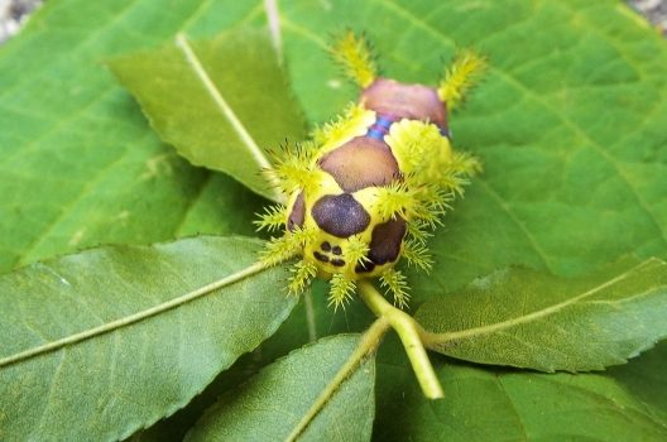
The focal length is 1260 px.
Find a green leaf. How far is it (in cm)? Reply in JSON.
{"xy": [216, 102], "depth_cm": 10.6}
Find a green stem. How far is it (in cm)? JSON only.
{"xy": [406, 337], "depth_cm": 8.6}
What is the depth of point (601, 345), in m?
0.087
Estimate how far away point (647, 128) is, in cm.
10.6
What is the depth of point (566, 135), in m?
0.107
